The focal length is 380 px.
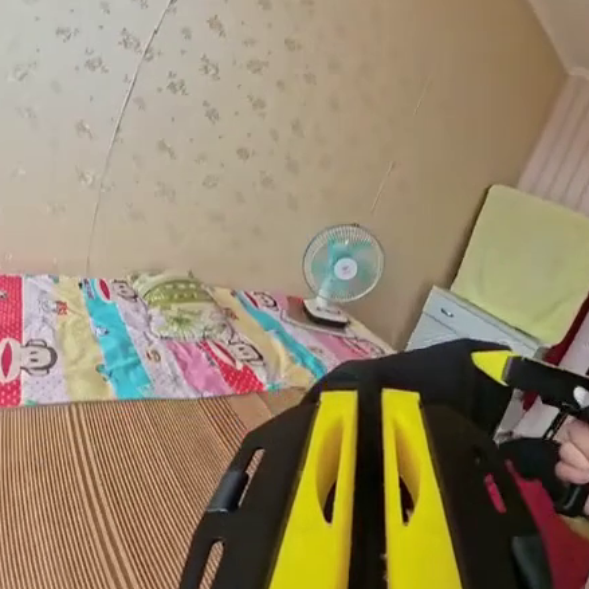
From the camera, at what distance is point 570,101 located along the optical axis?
228.7 cm

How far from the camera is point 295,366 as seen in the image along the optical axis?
4.020 ft

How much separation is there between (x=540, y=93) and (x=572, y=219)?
41.93 inches

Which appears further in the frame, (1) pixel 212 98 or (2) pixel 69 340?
(1) pixel 212 98

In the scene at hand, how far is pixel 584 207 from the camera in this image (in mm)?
2116

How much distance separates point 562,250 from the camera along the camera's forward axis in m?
1.928

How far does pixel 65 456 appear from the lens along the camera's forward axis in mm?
593

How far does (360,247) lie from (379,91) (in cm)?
77.3

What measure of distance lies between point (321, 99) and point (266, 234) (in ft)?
2.045

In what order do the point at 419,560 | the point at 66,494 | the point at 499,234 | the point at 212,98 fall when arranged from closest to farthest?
the point at 419,560, the point at 66,494, the point at 212,98, the point at 499,234

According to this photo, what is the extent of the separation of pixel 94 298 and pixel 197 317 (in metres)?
0.363

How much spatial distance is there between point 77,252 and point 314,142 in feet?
3.400

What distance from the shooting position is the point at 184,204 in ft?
4.840

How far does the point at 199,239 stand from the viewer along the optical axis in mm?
1558

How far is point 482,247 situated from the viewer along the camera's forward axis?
7.614ft

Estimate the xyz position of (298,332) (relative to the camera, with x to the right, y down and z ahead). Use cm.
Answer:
(1.5, 14.7, 152.2)

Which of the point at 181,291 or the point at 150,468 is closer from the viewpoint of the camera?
the point at 150,468

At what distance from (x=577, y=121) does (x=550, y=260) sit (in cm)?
127.1

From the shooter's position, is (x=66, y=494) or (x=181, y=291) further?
(x=181, y=291)

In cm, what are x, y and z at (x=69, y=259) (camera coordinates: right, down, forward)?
(-82.4, -16.8, 130.9)

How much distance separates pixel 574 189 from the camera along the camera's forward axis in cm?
218.3

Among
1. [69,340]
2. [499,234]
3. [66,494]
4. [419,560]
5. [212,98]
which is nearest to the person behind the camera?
[419,560]

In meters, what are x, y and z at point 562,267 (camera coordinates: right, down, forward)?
(1.564, -0.250, 1.921)
